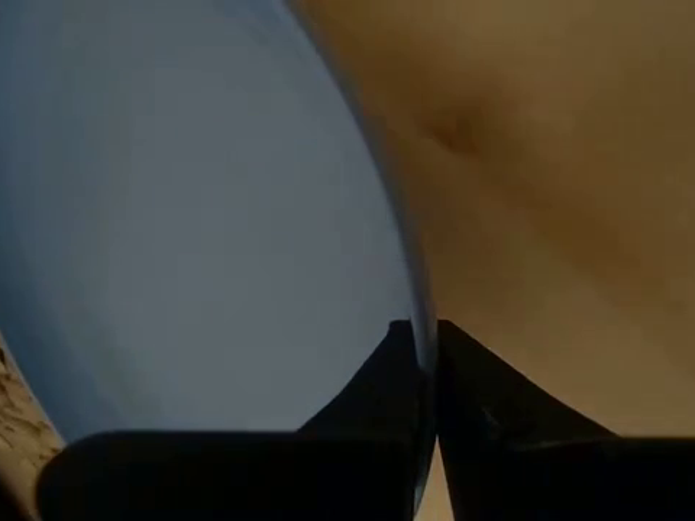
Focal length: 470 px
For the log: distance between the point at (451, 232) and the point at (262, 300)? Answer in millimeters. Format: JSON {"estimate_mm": 62}
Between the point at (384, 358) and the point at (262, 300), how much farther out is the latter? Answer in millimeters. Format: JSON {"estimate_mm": 64}
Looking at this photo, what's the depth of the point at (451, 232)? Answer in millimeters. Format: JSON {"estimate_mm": 145}
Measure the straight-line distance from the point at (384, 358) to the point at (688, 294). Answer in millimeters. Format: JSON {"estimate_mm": 92}
